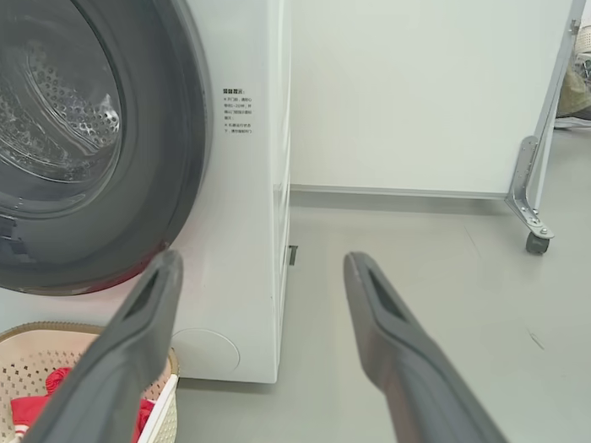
Length of the straight line joining the wheel near (537, 244) and the spot at (392, 75)? Answer: approx. 490 mm
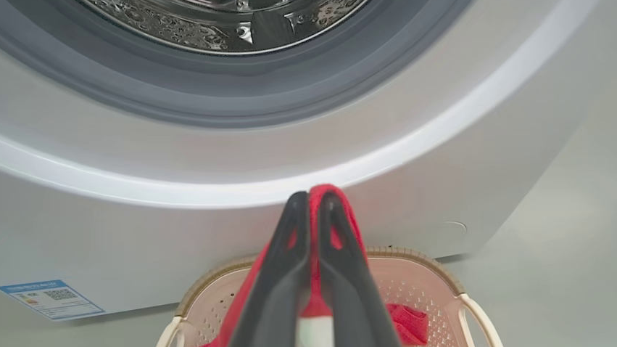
Length of the straight line joining the spot at (349, 186) and the spot at (342, 94)? Answer: approx. 88 mm
